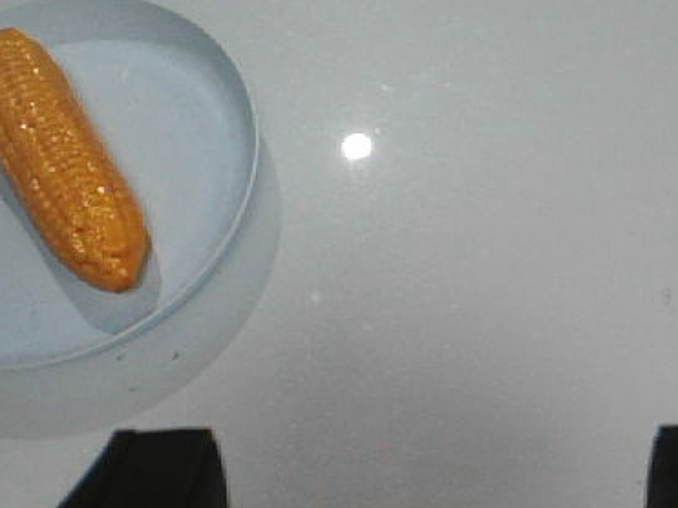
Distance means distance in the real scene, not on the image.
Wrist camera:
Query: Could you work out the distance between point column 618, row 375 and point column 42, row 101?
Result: 25.8 cm.
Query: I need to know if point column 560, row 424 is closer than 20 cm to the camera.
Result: No.
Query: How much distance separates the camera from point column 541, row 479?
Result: 33.0 cm.
